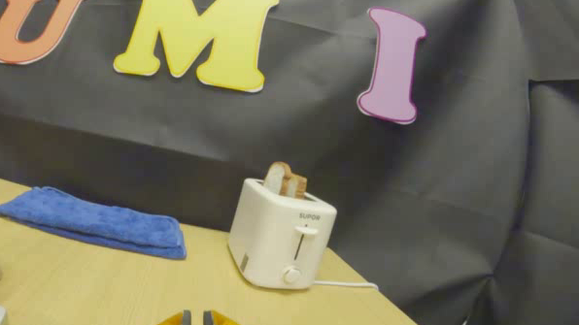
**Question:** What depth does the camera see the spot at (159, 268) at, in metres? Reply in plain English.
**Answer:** In this image, the depth of the spot at (159, 268) is roughly 0.430 metres.

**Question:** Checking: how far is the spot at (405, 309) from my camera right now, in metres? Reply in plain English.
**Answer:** Relative to the camera, the spot at (405, 309) sits at a depth of 0.660 metres.

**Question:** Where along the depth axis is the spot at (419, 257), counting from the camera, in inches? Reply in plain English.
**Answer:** From the lens, the spot at (419, 257) is about 26.4 inches away.

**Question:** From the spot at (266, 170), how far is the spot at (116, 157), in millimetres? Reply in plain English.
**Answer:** Measured point to point, the spot at (266, 170) and the spot at (116, 157) are 334 millimetres apart.

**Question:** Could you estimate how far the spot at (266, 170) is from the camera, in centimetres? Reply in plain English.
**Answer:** From where the picture was taken, the spot at (266, 170) is about 66.1 centimetres away.

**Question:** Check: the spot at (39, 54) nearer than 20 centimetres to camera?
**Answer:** no

